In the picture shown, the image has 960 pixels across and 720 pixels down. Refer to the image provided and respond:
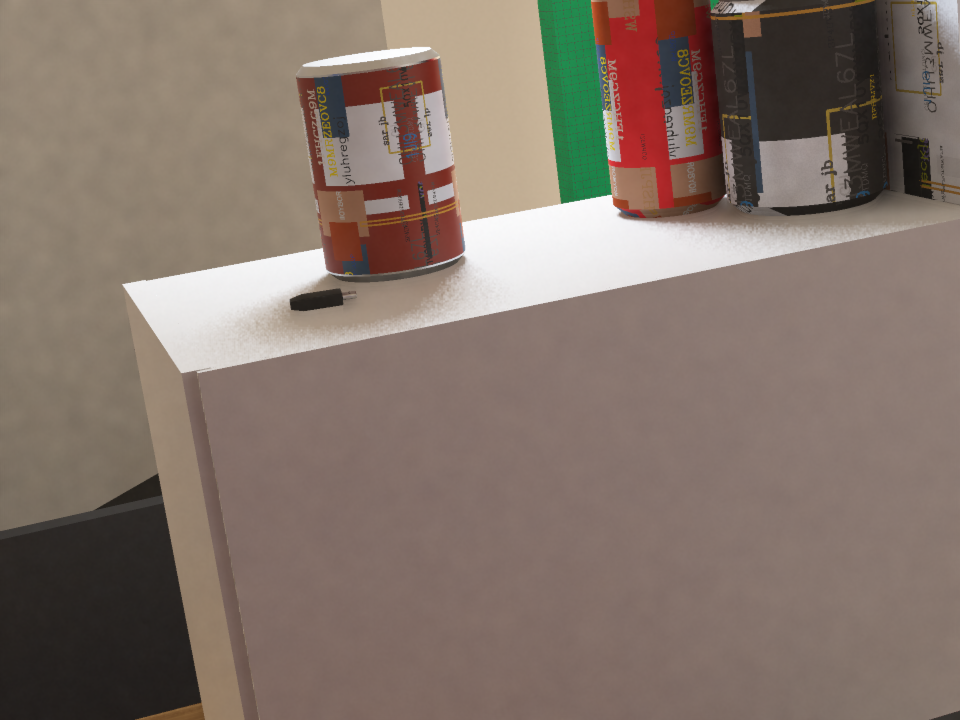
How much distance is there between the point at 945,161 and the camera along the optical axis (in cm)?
82.1

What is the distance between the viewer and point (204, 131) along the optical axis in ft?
16.41

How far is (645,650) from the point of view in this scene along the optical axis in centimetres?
78.1

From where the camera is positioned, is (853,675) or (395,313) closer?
(395,313)

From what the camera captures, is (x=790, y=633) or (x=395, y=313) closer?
(x=395, y=313)

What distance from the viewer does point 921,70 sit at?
0.83 meters

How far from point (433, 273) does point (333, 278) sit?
0.06 meters

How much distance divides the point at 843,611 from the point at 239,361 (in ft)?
1.10

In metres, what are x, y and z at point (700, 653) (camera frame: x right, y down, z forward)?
(0.108, 0.144, 0.791)

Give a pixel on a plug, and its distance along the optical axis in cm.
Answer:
(320, 299), 77.4 cm

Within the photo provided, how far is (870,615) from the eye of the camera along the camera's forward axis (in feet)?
2.68

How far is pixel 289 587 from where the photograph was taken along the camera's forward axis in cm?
71.7

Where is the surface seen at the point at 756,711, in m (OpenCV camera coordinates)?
(0.138, 0.176, 0.808)

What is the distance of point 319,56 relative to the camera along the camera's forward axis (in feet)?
18.35

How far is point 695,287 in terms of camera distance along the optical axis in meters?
0.75

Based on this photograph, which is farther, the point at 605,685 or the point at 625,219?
the point at 625,219

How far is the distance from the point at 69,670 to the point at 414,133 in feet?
2.04

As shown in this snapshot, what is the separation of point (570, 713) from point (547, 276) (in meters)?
0.21
